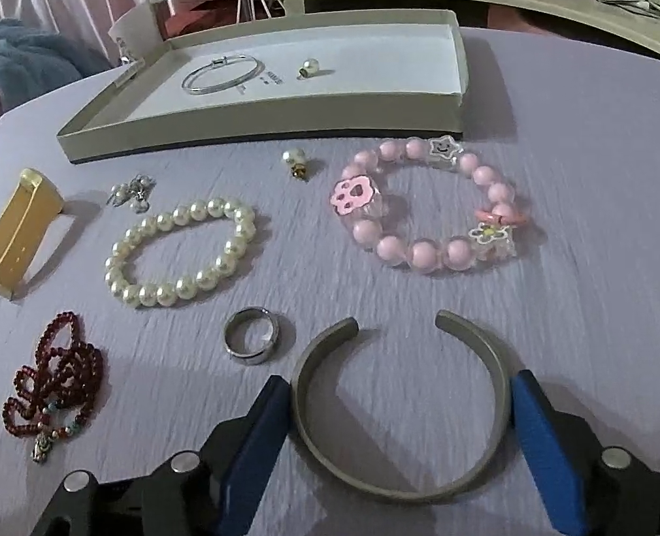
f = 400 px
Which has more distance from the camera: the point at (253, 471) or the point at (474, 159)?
the point at (474, 159)
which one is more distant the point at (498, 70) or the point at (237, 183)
the point at (498, 70)
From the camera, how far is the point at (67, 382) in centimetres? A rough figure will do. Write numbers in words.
fourteen centimetres
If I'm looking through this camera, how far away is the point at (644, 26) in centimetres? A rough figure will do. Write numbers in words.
forty-three centimetres
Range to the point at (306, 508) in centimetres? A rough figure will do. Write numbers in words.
ten centimetres
